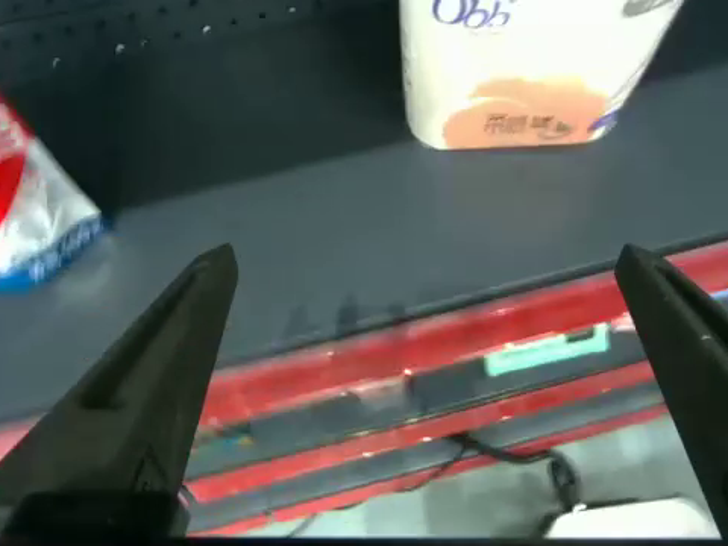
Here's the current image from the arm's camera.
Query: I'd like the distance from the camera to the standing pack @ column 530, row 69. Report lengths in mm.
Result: around 288 mm
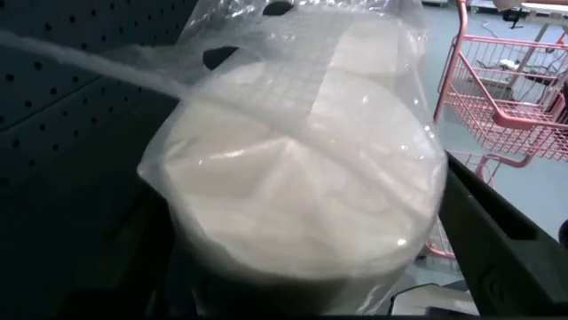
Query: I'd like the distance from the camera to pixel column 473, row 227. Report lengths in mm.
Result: around 88 mm
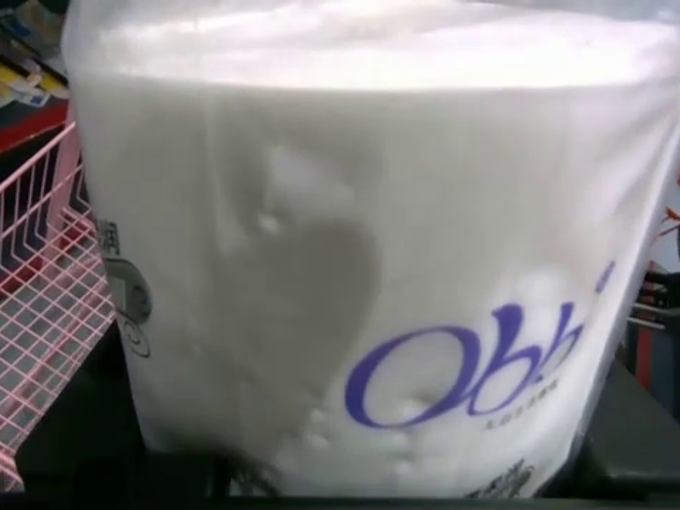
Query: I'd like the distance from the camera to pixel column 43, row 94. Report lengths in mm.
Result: around 876 mm
